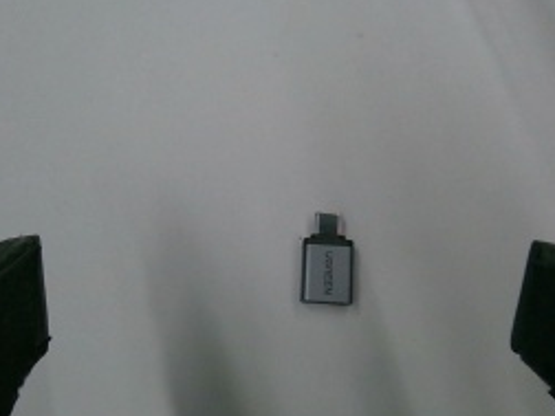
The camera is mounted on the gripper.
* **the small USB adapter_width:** 1.4 centimeters
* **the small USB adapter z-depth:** 13.8 centimeters
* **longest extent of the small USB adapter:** 2.6 centimeters
